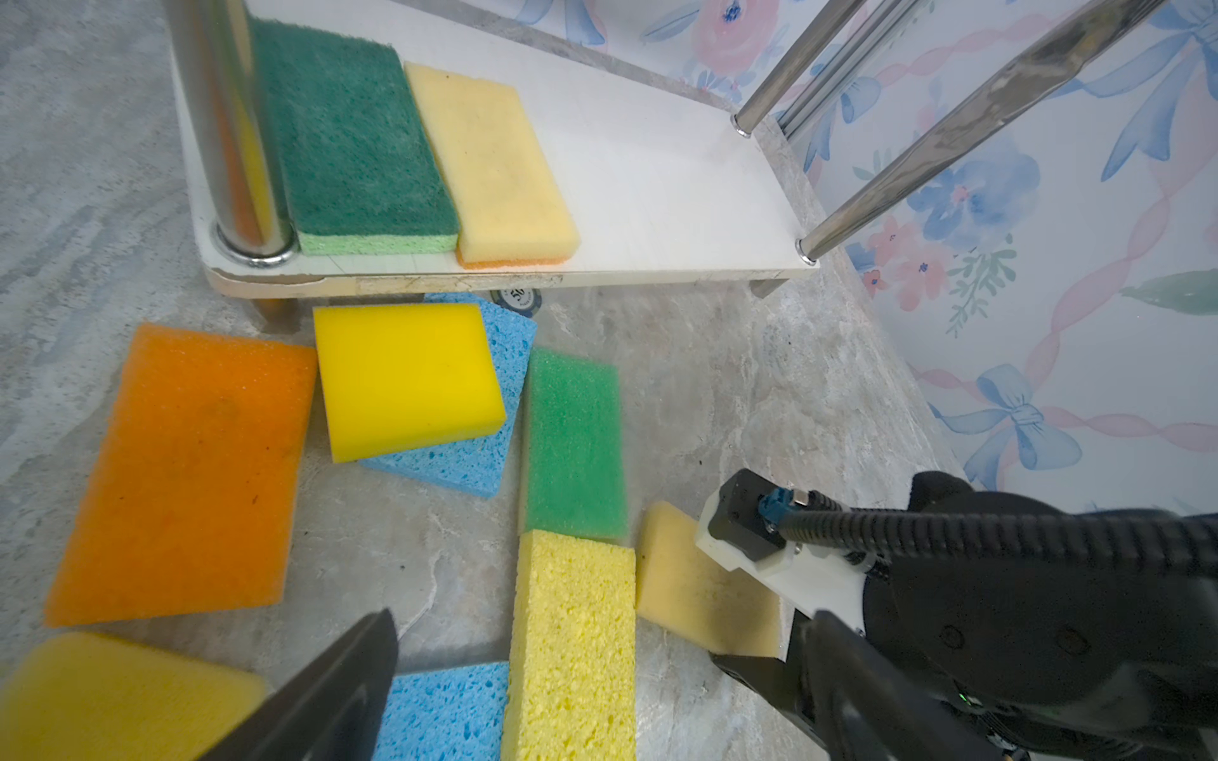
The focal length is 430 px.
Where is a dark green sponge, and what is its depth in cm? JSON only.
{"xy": [573, 484], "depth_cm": 26.8}
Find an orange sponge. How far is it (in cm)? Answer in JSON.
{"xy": [179, 540], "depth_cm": 17.2}
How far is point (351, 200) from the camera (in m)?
0.19
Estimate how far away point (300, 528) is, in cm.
20.9
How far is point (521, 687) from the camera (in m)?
0.21
